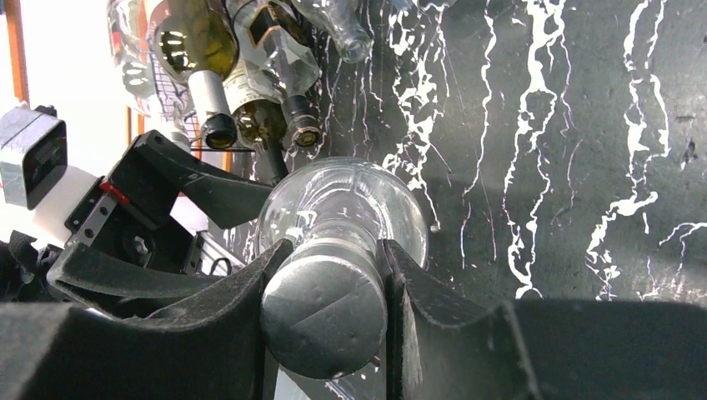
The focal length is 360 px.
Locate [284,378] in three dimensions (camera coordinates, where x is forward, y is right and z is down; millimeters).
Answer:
(559, -108, 272)

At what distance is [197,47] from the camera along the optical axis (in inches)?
12.61

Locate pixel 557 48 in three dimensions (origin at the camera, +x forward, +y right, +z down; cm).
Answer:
(23.0, 13.1, -10.0)

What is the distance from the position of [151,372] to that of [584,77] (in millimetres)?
259

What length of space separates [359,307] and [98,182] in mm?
222

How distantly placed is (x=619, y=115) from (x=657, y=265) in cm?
8.6

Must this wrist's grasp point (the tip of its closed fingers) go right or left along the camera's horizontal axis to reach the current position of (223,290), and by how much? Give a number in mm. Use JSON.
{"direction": "left", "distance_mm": 25}

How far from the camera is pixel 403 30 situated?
1.082 feet

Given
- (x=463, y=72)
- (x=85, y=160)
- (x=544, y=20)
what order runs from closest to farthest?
1. (x=544, y=20)
2. (x=463, y=72)
3. (x=85, y=160)

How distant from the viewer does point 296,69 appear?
1.261ft

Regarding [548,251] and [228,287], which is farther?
[548,251]

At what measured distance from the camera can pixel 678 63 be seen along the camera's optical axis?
0.608 feet

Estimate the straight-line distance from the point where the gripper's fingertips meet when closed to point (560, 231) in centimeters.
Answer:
16.6

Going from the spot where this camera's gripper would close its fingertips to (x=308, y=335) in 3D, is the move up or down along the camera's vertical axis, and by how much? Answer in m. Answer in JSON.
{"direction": "down", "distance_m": 0.018}

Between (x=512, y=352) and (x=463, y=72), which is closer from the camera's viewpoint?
(x=512, y=352)

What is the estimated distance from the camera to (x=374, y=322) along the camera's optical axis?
0.314 ft

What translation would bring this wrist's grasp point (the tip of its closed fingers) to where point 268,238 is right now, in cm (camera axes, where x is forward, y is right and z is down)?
(3.0, -3.4, 0.0)

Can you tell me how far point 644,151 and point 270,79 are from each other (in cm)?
33.3

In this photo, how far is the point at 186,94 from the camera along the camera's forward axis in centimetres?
40.7

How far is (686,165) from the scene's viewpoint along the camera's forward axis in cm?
18.5

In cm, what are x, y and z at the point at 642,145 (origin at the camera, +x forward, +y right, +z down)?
(19.8, 16.0, -3.2)

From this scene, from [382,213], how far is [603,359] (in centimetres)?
13.8

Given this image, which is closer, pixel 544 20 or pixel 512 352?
pixel 512 352

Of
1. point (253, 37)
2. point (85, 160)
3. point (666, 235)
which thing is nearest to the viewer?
point (666, 235)

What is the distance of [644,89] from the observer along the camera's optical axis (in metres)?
0.196

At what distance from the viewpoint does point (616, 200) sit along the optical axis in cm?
20.9

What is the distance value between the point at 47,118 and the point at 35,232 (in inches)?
2.56
